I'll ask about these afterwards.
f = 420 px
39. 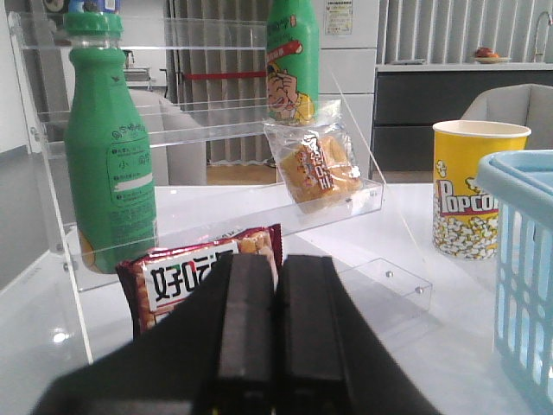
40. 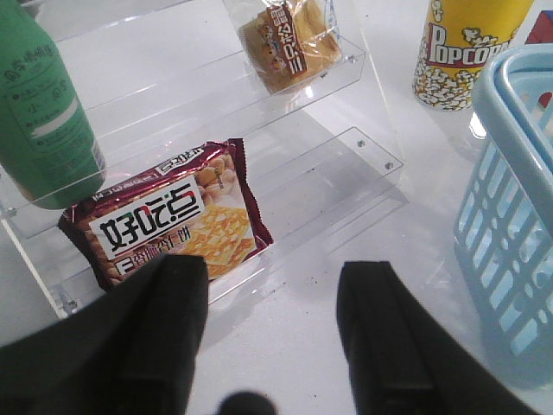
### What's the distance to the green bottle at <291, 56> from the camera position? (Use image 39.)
48.5 centimeters

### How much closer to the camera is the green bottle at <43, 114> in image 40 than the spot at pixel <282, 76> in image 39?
22.9 centimeters

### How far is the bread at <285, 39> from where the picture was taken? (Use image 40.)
36.9 centimeters

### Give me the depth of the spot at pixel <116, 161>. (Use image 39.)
33.2 centimeters

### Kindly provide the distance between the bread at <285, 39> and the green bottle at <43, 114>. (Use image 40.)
20.2 centimeters

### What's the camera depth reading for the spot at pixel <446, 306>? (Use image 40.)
38.3 centimeters

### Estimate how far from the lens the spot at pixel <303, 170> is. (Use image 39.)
46.0 centimeters

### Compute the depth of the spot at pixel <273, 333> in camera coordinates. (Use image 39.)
8.4 centimeters

